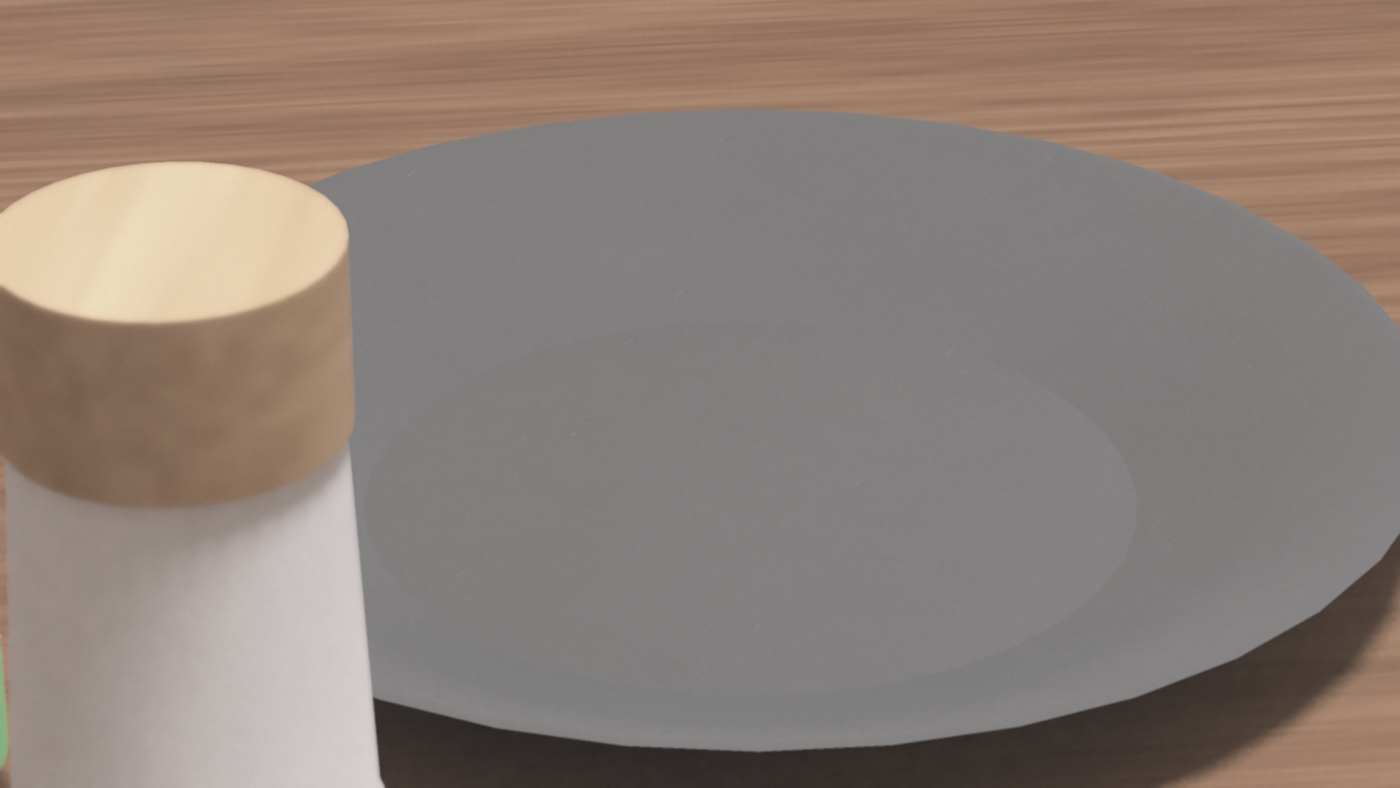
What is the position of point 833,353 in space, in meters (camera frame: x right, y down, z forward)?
(0.023, -0.007, 0.906)

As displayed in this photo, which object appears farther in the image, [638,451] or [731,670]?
[638,451]

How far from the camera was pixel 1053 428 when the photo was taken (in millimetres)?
882

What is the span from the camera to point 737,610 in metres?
0.83

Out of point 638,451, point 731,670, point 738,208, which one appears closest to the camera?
point 731,670

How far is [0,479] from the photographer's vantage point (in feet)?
2.87

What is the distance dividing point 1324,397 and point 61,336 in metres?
0.47

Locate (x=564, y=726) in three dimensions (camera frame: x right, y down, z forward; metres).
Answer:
(-0.020, 0.048, 0.760)

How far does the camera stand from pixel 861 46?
1.03 metres

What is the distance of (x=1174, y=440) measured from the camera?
0.87 m

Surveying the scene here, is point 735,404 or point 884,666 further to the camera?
point 735,404

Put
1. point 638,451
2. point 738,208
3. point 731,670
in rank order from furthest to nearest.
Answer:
point 738,208, point 638,451, point 731,670

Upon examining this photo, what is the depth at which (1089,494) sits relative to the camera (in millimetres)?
861

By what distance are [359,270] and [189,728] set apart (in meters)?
0.48

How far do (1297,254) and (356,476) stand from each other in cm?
16.7

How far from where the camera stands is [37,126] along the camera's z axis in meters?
1.00

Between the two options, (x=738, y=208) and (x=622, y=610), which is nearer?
(x=622, y=610)

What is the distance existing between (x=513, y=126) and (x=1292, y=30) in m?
0.16

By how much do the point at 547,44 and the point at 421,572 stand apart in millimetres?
218

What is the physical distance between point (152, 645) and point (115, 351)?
0.03 m

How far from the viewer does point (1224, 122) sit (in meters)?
1.00

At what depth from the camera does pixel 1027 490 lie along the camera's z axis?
86.3cm

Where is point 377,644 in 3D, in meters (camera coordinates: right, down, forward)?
(-0.050, 0.038, 0.803)
